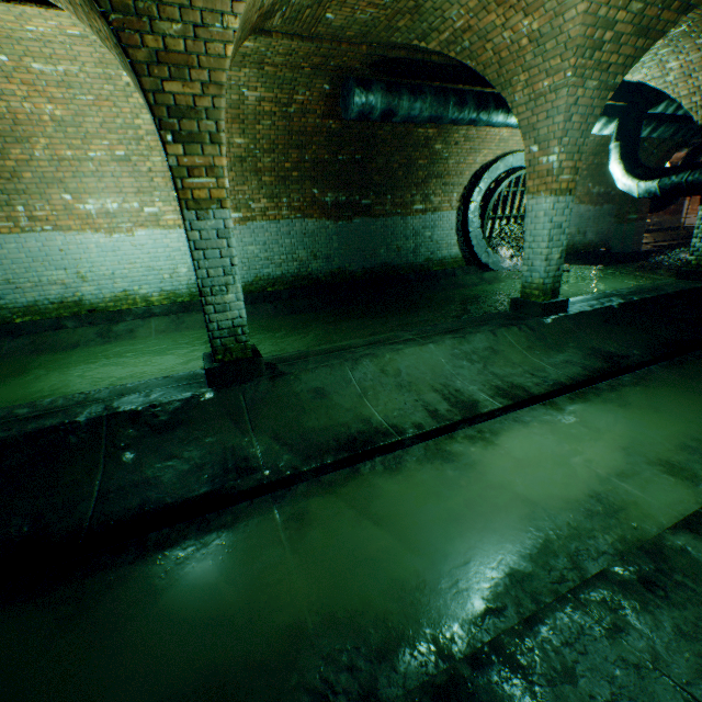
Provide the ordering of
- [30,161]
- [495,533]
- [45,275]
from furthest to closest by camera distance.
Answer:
[45,275], [30,161], [495,533]

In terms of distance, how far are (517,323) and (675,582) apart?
4.06 meters

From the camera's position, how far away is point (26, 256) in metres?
6.77

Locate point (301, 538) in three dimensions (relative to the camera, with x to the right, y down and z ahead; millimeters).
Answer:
(-347, 1300, 2439)

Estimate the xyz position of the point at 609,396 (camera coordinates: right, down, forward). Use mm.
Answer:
(2975, 524, 4043)

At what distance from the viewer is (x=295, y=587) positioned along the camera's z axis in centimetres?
210

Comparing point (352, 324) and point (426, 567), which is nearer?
point (426, 567)

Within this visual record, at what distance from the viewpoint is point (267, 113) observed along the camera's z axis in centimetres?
705

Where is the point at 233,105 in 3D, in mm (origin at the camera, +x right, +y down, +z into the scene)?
(-2256, -4690, 6715)

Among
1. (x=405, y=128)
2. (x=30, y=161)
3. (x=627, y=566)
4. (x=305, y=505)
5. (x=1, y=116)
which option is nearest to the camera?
(x=627, y=566)

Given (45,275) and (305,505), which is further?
(45,275)

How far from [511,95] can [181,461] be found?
639cm

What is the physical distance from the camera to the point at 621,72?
15.2 feet

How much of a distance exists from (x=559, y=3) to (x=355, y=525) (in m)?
5.81

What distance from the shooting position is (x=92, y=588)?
2180 mm

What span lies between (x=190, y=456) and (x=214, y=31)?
141 inches

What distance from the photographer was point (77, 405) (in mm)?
3623

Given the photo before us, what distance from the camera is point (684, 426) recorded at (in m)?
3.40

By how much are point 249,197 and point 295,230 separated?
49.8 inches

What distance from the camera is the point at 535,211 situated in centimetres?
543

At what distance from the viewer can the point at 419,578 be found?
82.7 inches

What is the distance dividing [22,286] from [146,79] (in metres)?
6.28

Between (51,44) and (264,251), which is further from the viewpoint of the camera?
(264,251)
